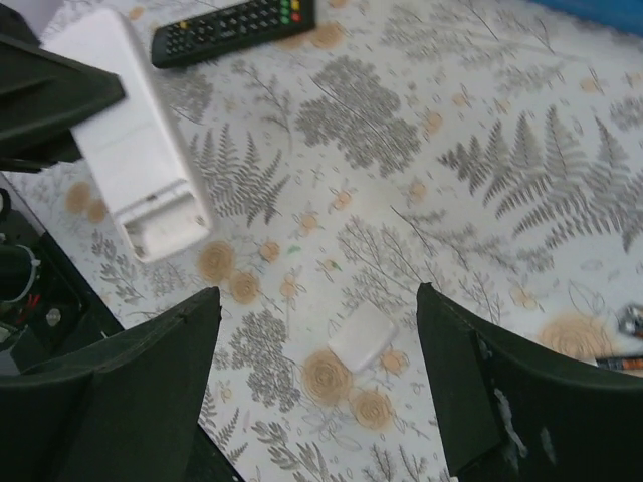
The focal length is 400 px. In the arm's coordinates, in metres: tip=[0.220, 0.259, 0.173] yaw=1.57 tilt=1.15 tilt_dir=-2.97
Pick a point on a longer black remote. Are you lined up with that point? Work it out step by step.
Longer black remote: at (197, 39)
Spot straight below the gripper: (400, 319)
Error right in the image ≈ -0.187 m
Error up in the image ≈ 0.284 m
Image right, in the arm's axes = (cos(yaw), sin(yaw)) = (cos(1.57), sin(1.57)) = (0.001, 1.000)
Image up, in the arm's axes = (-sin(yaw), cos(yaw)) = (-1.000, 0.001)
Move = error right × image right + error up × image up = -0.187 × (0.001, 1.000) + 0.284 × (-1.000, 0.001) = (-0.284, -0.187) m
New position = tip + move = (0.220, 0.259) + (-0.284, -0.187) = (-0.064, 0.072) m
Length of the move = √((-0.284)² + (-0.187)²) = 0.340 m
Lined up (within 0.02 m)? 0.340 ≥ 0.02, so no
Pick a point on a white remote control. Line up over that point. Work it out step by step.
White remote control: at (133, 146)
Spot straight below the gripper: (400, 319)
Error right in the image ≈ -0.106 m
Error up in the image ≈ 0.083 m
Image right, in the arm's axes = (cos(yaw), sin(yaw)) = (cos(1.57), sin(1.57)) = (0.001, 1.000)
Image up, in the arm's axes = (-sin(yaw), cos(yaw)) = (-1.000, 0.001)
Move = error right × image right + error up × image up = -0.106 × (0.001, 1.000) + 0.083 × (-1.000, 0.001) = (-0.083, -0.106) m
New position = tip + move = (0.220, 0.259) + (-0.083, -0.106) = (0.137, 0.153) m
Length of the move = √((-0.083)² + (-0.106)²) = 0.135 m
Lined up before moving (within 0.02 m)? 0.135 ≥ 0.02, so no
